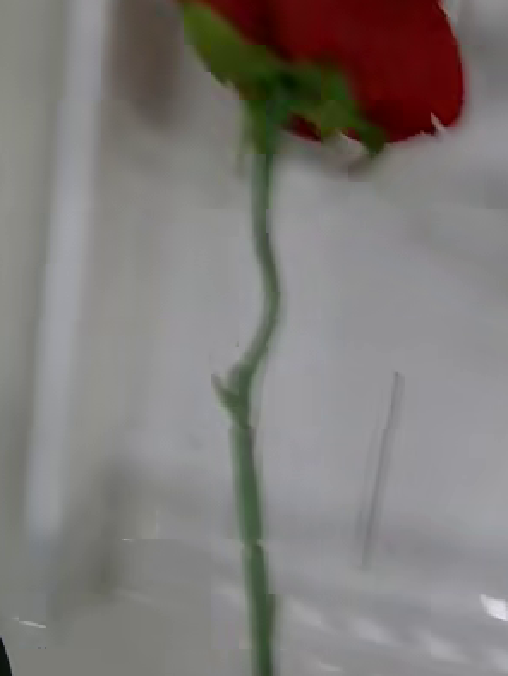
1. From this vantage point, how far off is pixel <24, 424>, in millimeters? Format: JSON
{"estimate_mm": 274}
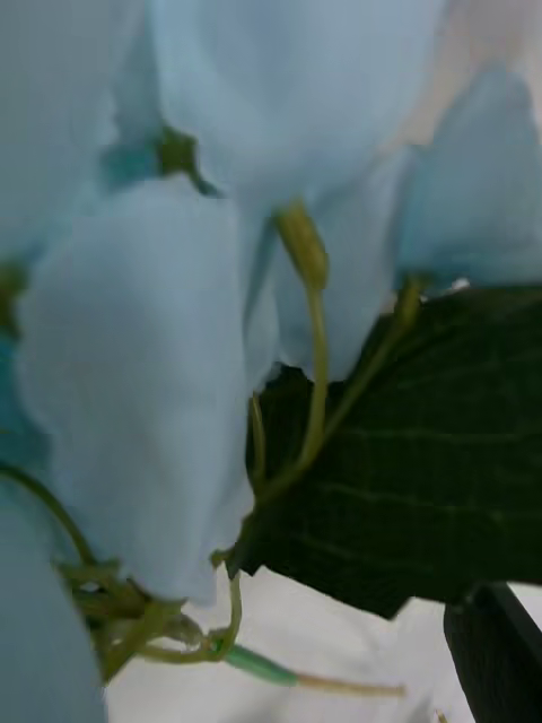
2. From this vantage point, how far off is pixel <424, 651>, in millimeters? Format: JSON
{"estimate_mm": 244}
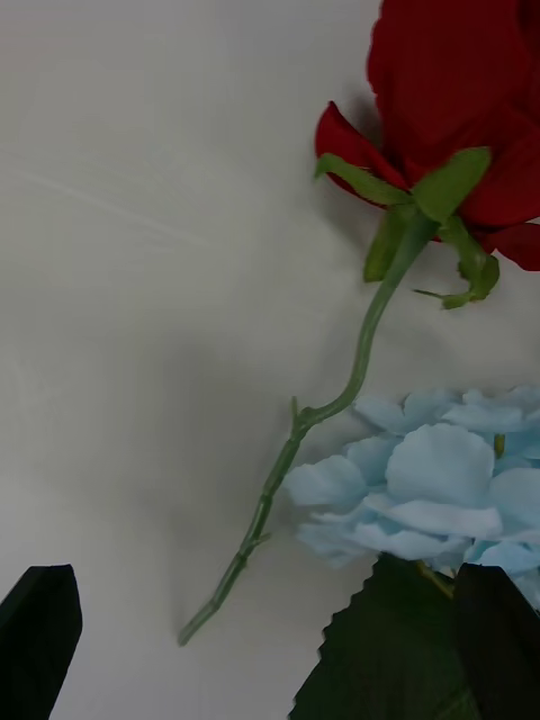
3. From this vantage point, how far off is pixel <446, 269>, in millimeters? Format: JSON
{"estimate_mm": 175}
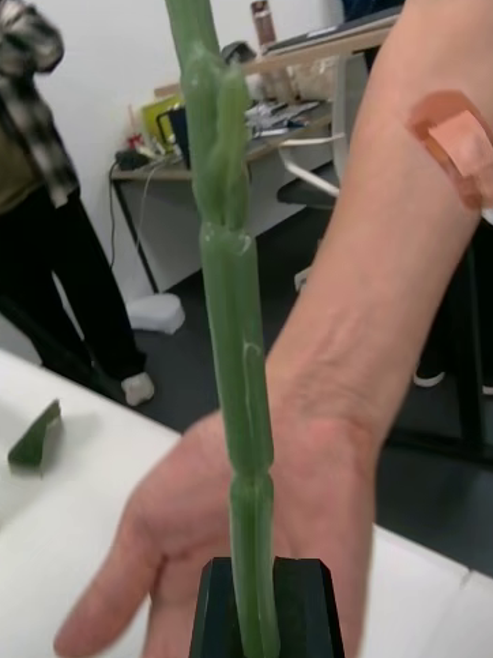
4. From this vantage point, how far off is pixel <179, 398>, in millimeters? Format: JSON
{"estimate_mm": 2044}
